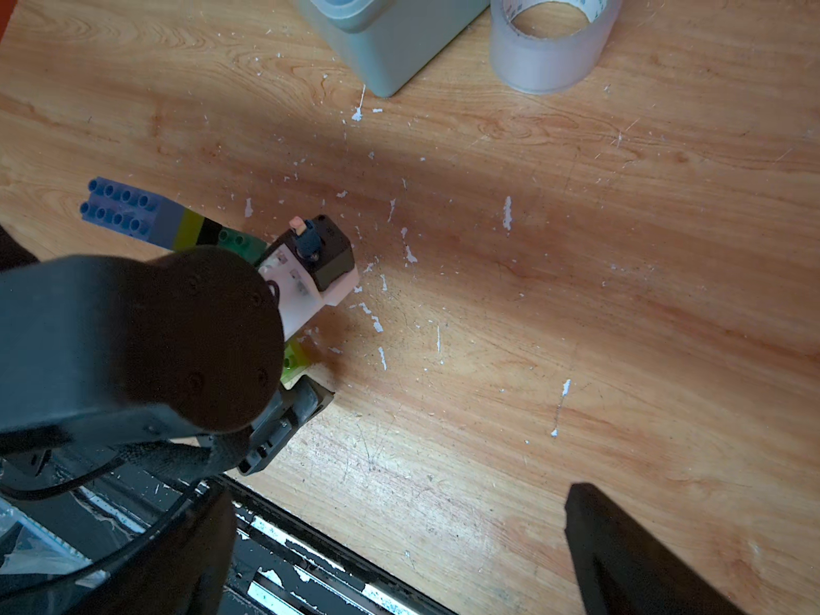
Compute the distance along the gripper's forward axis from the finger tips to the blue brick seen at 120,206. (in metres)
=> 0.183 metres
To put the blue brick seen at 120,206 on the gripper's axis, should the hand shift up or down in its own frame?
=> up
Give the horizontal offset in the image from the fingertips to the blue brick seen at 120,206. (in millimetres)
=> 197 millimetres left
